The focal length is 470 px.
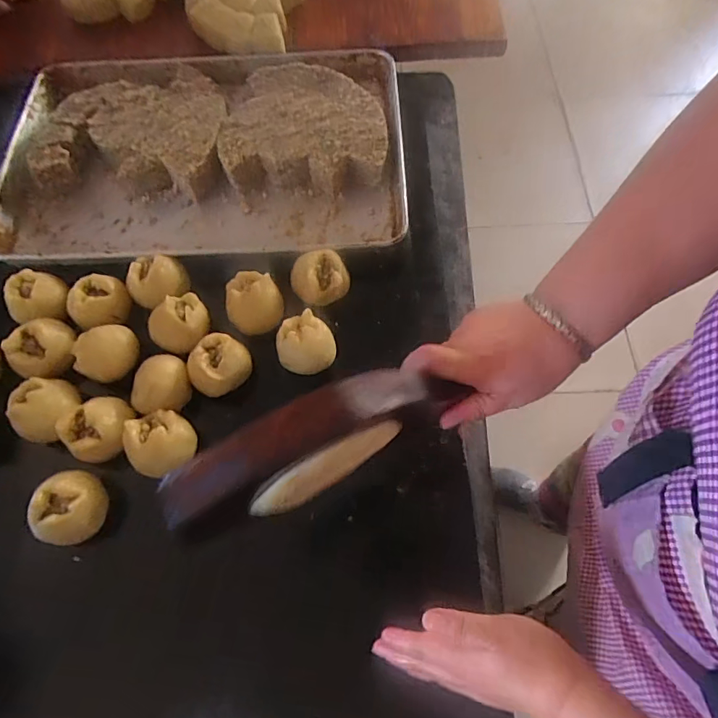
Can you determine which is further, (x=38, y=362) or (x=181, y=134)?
(x=181, y=134)

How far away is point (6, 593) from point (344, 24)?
3.233ft

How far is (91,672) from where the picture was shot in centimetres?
48.6

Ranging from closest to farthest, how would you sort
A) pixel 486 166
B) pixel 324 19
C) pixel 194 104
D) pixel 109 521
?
1. pixel 109 521
2. pixel 194 104
3. pixel 324 19
4. pixel 486 166

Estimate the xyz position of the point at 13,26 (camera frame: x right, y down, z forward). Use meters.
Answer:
(-0.621, -0.598, 0.837)

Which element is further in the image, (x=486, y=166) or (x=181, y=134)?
(x=486, y=166)

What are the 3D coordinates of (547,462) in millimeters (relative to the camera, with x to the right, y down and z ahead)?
(481, 265, 1189)

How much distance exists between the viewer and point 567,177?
1.978 meters

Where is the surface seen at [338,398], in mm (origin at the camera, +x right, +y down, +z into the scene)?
(-12, 23, 274)

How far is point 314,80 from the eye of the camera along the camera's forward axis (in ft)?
2.457

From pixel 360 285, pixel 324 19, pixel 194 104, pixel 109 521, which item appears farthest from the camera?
pixel 324 19

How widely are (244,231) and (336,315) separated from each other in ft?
0.685

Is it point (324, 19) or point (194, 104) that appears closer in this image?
point (194, 104)

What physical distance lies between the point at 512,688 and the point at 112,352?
0.536m

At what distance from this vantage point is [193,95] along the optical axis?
744 mm

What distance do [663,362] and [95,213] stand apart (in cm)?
81.3

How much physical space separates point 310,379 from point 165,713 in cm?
37.5

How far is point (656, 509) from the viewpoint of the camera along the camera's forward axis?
13.51 inches

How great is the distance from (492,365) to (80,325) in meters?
0.539

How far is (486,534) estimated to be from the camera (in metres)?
0.535

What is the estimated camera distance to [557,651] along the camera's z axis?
0.342m

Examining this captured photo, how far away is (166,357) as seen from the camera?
0.566 meters

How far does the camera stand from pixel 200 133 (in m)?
0.708
